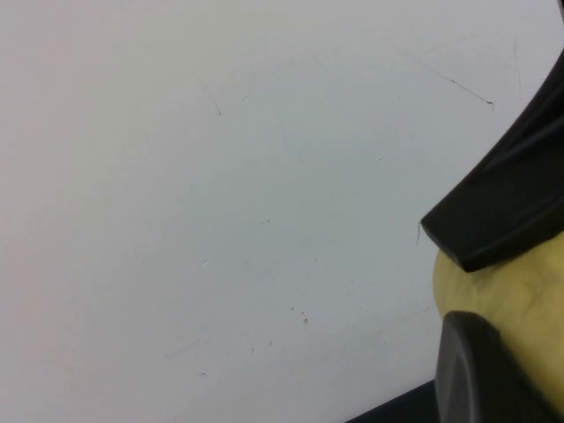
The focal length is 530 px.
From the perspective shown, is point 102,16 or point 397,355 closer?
point 102,16

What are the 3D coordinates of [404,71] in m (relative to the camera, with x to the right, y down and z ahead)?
(0.112, -0.136, 0.503)

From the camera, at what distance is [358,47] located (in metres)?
0.479

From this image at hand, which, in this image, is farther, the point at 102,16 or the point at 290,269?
the point at 290,269

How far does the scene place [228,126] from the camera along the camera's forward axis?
46.2 centimetres

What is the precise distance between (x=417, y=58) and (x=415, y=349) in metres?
0.332

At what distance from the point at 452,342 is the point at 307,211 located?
0.412 m

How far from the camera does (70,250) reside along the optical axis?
445 millimetres

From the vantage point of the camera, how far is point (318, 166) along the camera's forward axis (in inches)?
20.08

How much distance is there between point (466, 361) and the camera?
0.321 ft

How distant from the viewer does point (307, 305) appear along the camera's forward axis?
556 mm

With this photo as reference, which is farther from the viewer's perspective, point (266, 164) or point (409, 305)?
point (409, 305)

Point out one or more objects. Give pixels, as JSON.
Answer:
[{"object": "yellow wall", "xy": [520, 291]}]

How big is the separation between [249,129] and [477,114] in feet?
0.790

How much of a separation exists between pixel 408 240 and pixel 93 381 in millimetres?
343

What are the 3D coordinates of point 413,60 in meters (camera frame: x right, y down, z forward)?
(0.121, -0.145, 0.501)

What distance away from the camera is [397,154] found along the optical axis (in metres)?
0.538

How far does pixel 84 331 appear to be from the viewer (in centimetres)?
47.2
